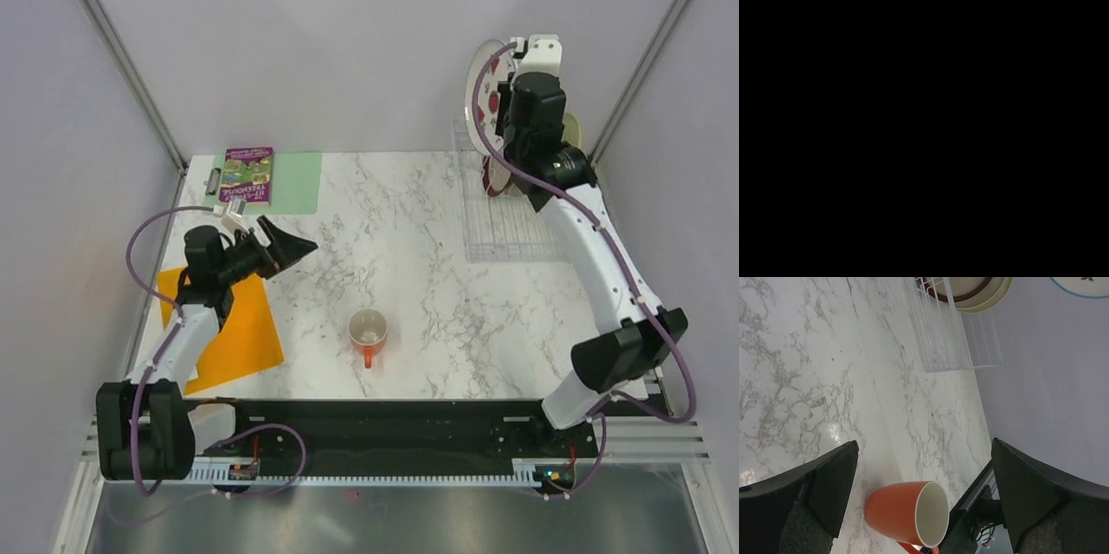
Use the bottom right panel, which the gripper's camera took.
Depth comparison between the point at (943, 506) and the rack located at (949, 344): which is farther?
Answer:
the rack located at (949, 344)
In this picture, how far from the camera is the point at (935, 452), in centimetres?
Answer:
52.5 centimeters
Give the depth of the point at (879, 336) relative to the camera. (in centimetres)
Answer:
43.2 centimeters
